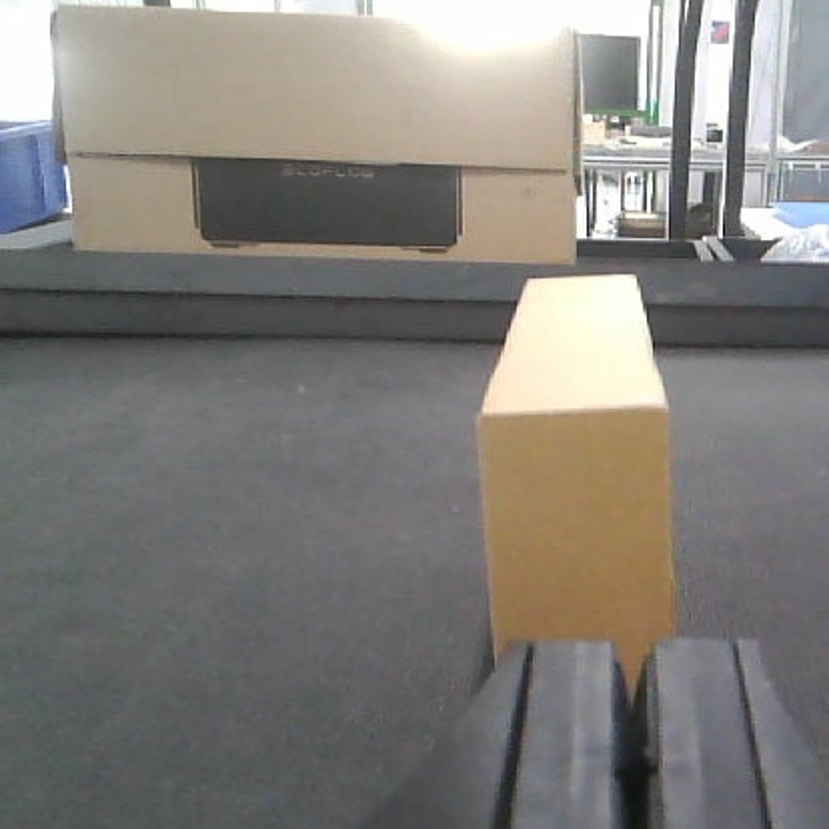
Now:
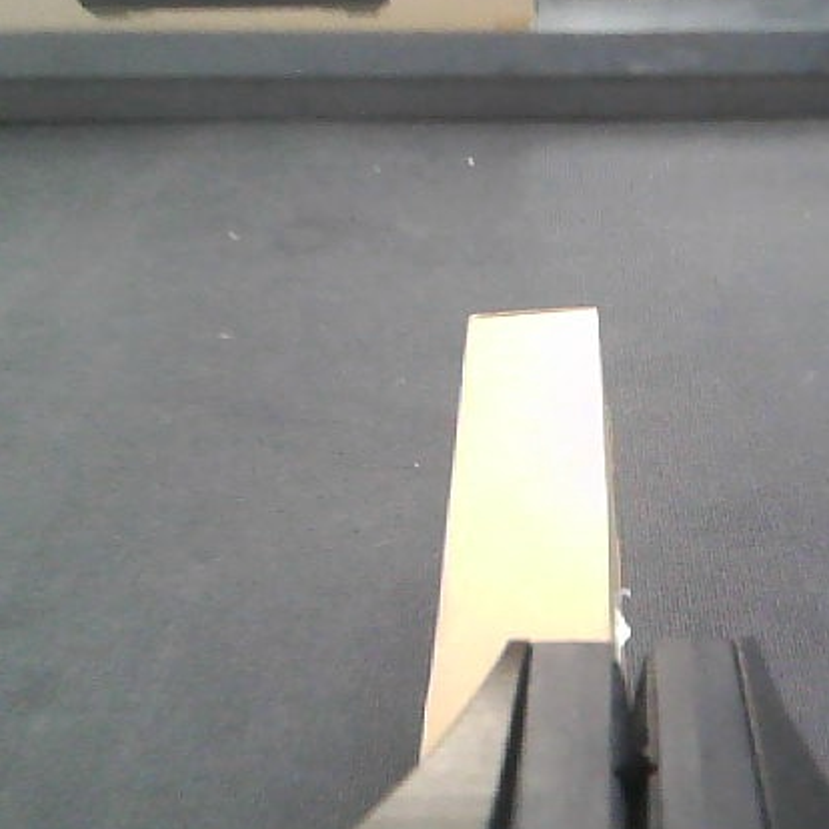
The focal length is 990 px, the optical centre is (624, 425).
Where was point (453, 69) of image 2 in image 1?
[504, 295]
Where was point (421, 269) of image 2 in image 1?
[467, 409]
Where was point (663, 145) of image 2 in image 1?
[682, 357]
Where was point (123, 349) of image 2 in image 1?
[194, 443]
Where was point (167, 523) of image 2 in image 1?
[217, 533]
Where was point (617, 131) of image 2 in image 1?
hidden
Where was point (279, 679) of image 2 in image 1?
[310, 622]
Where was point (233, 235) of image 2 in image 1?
[302, 389]
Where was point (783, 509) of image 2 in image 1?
[801, 540]
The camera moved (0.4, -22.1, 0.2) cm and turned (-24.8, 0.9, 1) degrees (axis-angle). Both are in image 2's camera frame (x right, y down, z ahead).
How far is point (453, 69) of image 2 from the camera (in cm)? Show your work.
Same point in image 1: (504, 295)
Lens distortion: small
Corrected for the turn = (504, 295) rotated by (24.8, -0.9, -1) degrees = (459, -198)
Disparity in y = -198 − 69 = -267 px
Pixels from centre = -198 − 425 = -623 px
Depth = (focal length × move down − pixels from centre × move ahead) ÷ disparity = (990 × (-22.1) − (-623) × 0.2) ÷ (-267) = (-21879 − (-124.6)) ÷ (-267) = -21754.4 ÷ (-267) = 81.5 cm
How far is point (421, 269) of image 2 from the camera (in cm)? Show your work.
Same point in image 1: (467, 409)
Lens distortion: small
Corrected for the turn = (467, 409) rotated by (24.8, -0.9, -1) degrees = (428, -49)
Disparity in y = -49 − 269 = -318 px
Pixels from centre = -49 − 425 = -474 px
Depth = (focal length × move down − pixels from centre × move ahead) ÷ disparity = (990 × (-22.1) − (-474) × 0.2) ÷ (-318) = (-21879 − (-94.8)) ÷ (-318) = -21784.2 ÷ (-318) = 68.5 cm
